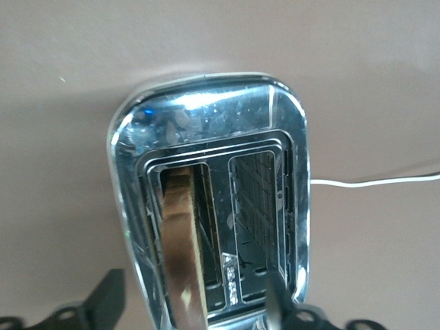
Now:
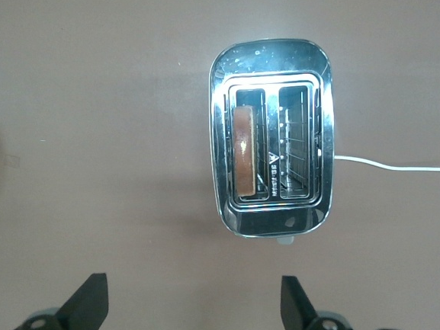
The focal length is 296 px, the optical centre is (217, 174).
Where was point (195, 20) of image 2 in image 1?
[77, 7]
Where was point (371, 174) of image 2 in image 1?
[330, 194]
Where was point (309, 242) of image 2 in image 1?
hidden
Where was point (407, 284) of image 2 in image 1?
[364, 294]
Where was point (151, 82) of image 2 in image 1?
[21, 111]
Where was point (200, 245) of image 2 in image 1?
[136, 308]
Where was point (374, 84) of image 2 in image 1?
[333, 89]
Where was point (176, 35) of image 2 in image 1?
[48, 33]
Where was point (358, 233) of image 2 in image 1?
[317, 258]
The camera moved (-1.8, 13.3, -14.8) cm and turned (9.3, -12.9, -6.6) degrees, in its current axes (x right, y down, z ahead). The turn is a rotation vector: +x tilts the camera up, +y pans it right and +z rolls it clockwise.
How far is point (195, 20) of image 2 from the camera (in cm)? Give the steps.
Match in image 1: (77, 7)
Lens distortion: small
With the camera's turn undone = (77, 7) rotated by (-9.3, 12.9, 6.6) degrees = (173, 65)
Parallax in y = 65 − 20 = 45 px
Pixels from centre = 65 − 174 = -109 px
Depth = (focal length × move down − pixels from centre × move ahead) / parallax = (296 × 13.3 − (-109) × (-14.8)) / 45 = (3936.8 − 1613.2) / 45 = 2323.6 / 45 = 51.6 cm
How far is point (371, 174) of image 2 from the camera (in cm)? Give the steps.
Match in image 1: (330, 194)
Lens distortion: small
With the camera's turn undone = (330, 194) rotated by (-9.3, 12.9, 6.6) degrees = (413, 268)
Parallax in y = 268 − 174 = 94 px
Pixels from centre = 268 − 174 = 94 px
Depth = (focal length × move down − pixels from centre × move ahead) / parallax = (296 × 13.3 − 94 × (-14.8)) / 94 = (3936.8 − (-1391.2)) / 94 = 5328 / 94 = 56.7 cm
